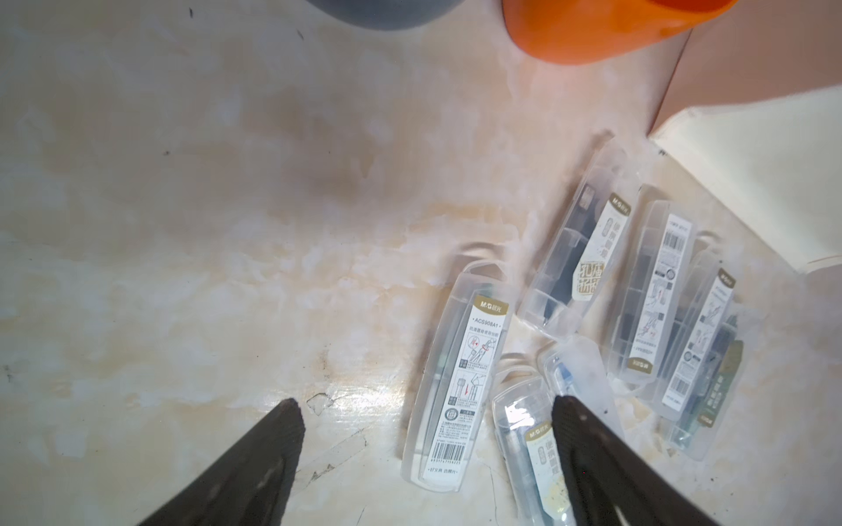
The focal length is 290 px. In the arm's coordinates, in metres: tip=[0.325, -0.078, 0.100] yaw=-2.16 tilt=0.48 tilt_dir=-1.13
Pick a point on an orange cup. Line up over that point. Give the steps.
Orange cup: pixel (565, 31)
Where the gripper would land: (386, 330)
Offset right in the picture ≈ 0.092 m
Offset up in the picture ≈ 0.158 m
Picture right, in the arm's axes = (cos(yaw), sin(yaw)) = (cos(-2.16), sin(-2.16)) = (-0.556, -0.831)
Picture up, in the arm's axes = (-sin(yaw), cos(yaw)) = (0.831, -0.556)
Move = offset right × picture right + offset up × picture up = 0.092 × (-0.556, -0.831) + 0.158 × (0.831, -0.556) = (0.080, -0.164) m
Goal = tip + move = (0.325, -0.078) + (0.080, -0.164) = (0.405, -0.242) m
Distance to move = √(0.080² + (-0.164)²) = 0.182 m
Lined up already (within 0.02 m)? 0.182 ≥ 0.02, so no
